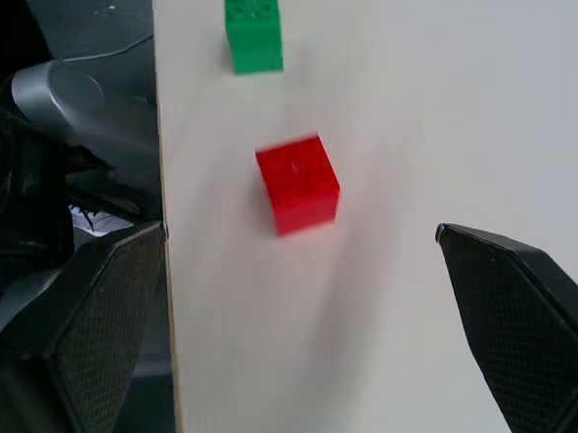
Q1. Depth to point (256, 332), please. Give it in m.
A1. 0.179m

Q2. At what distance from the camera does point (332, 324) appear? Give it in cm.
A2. 17.9cm

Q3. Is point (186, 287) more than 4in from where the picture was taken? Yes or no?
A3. yes

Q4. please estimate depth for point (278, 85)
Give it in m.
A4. 0.247m

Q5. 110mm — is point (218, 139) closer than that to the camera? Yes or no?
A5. no

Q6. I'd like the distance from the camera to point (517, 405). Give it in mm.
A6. 69mm

